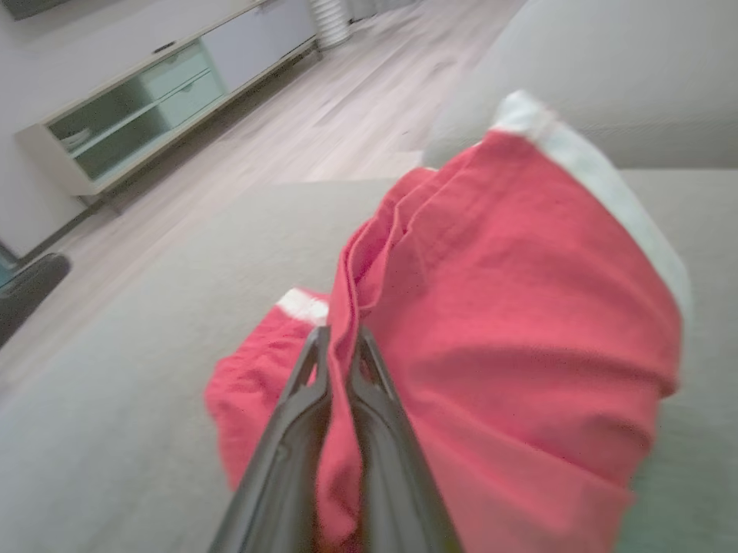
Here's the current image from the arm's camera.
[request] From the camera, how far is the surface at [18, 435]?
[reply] 0.30 m.
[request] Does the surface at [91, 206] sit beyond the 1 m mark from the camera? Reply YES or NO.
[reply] YES
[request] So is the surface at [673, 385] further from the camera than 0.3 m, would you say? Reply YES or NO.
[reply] NO
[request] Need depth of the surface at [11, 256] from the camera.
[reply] It's about 1.70 m away.
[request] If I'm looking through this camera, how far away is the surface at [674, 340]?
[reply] Approximately 0.13 m.
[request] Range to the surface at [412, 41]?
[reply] Around 2.44 m.
